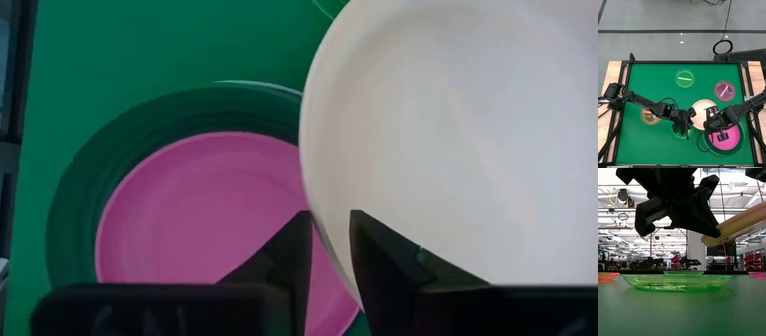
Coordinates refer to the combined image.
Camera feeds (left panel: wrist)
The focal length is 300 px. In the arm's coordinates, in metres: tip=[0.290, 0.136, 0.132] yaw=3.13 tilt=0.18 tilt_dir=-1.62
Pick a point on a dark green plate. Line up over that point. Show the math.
Dark green plate: at (80, 202)
Going straight down, the gripper lands at: (328, 214)
Error right in the image ≈ -0.161 m
Error up in the image ≈ -0.022 m (measured in the arm's xy plane; from this camera angle, the point appears above the landing spot)
Image right, in the arm's axes = (cos(yaw), sin(yaw)) = (cos(3.13), sin(3.13)) = (-1.000, 0.012)
Image up, in the arm's axes = (-sin(yaw), cos(yaw)) = (-0.012, -1.000)
Move = error right * image right + error up * image up = -0.161 * (-1.000, 0.012) + (-0.022) * (-0.012, -1.000) = (0.161, 0.020) m
Target = tip + move = (0.290, 0.136) + (0.161, 0.020) = (0.451, 0.156) m
Length of the move = sqrt(0.161^2 + 0.020^2) = 0.162 m
Lined up before moving (within 0.02 m)? 0.162 >= 0.02, so no
